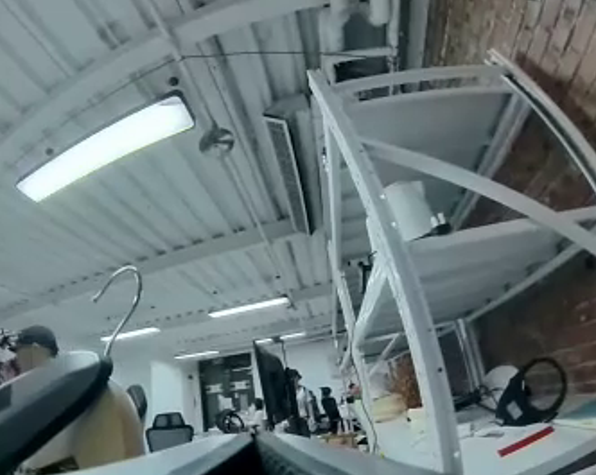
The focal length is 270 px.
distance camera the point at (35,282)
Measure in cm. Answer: 267.0cm
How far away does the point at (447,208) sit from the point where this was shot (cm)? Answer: 128.4cm
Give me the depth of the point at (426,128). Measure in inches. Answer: 33.1in
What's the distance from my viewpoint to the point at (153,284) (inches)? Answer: 129.9in
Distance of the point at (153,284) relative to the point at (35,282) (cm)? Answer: 174.7cm
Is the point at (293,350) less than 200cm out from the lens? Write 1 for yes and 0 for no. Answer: 0
